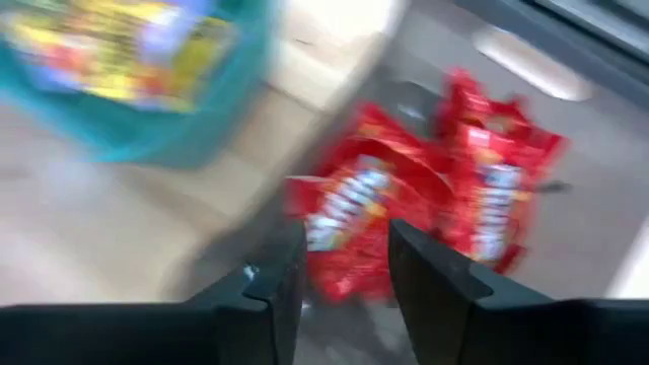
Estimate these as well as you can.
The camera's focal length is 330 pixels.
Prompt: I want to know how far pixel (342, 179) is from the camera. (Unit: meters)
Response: 0.164 m

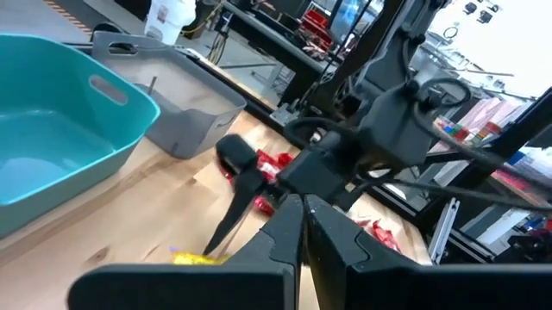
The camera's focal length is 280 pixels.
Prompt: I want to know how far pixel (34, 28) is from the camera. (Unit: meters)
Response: 2.097 m

